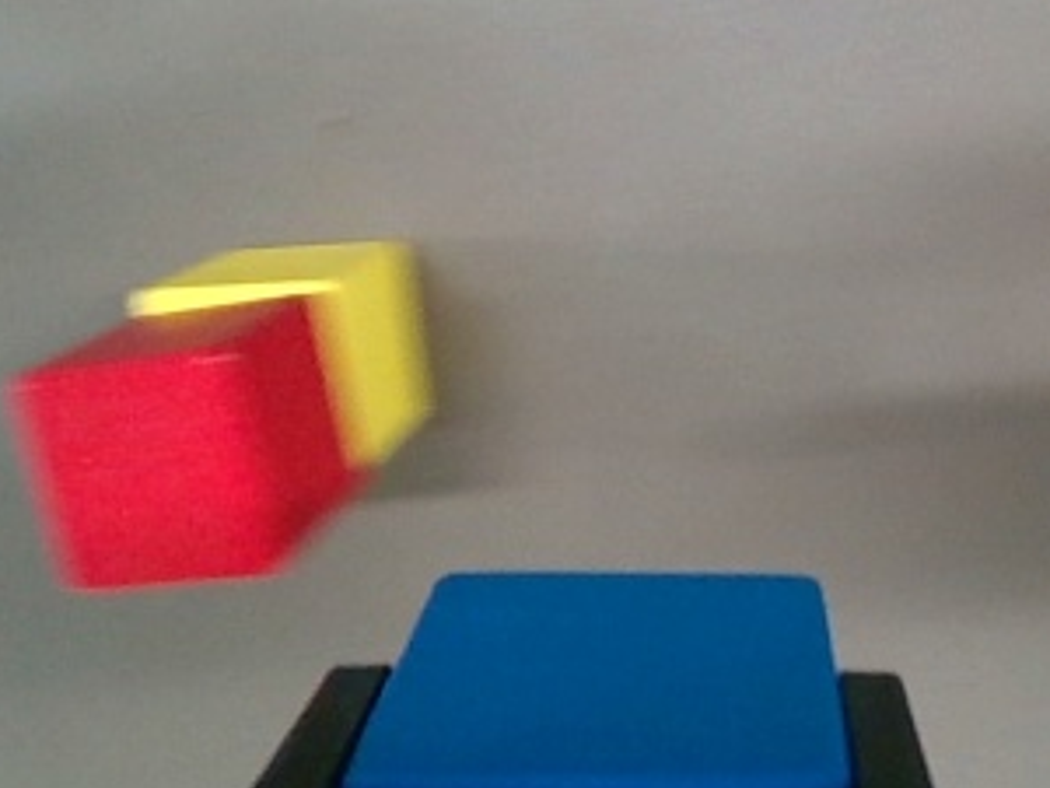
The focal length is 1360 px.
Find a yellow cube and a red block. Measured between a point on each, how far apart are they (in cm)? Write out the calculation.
Yellow cube: pixel (358, 285), depth ≈ 33.7 cm
Red block: pixel (180, 439), depth ≈ 27.2 cm
Difference across the image ≈ 3.5 cm
Depth difference = 33.7 - 27.2 = 6.5 cm
Straight-line distance = sqrt(difference across the image^2 + depth difference^2) = sqrt(3.5^2 + 6.5^2) = 7.4 cm
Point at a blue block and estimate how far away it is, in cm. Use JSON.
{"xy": [600, 782], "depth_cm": 12.4}
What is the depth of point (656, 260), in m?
0.355
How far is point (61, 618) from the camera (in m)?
0.405
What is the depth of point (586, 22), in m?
0.344
